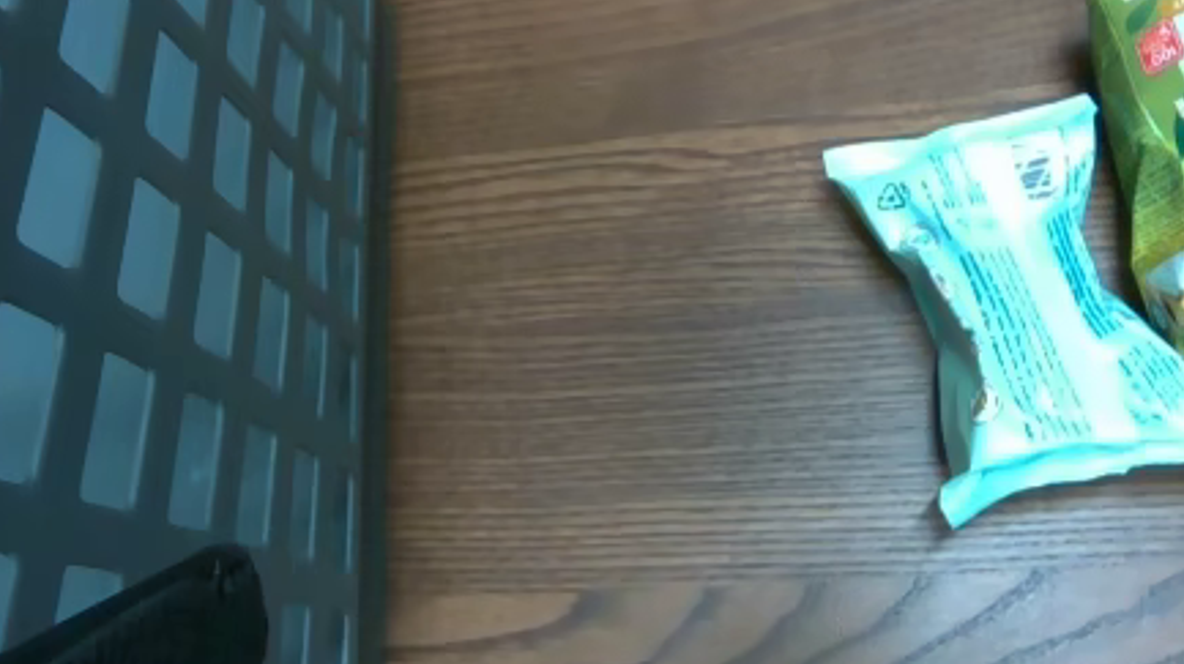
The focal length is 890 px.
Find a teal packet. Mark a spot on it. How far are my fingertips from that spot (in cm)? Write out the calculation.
Where the fingertips would meet: pixel (702, 595), depth ~ 9.5 cm
Teal packet: pixel (1075, 403), depth ~ 23.7 cm
Ahead = object depth - fingertip depth = 23.7 - 9.5 = 14.2 cm
Right of the fingertips ~ 9.8 cm
Down from the fingertips ~ -0.1 cm
Distance = sqrt(ahead**2 + right**2 + down**2) = sqrt(14.2**2 + 9.8**2 + (-0.1)**2) = 17.3 cm
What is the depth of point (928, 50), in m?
0.33
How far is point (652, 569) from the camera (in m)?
0.27
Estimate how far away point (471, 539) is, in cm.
28.6
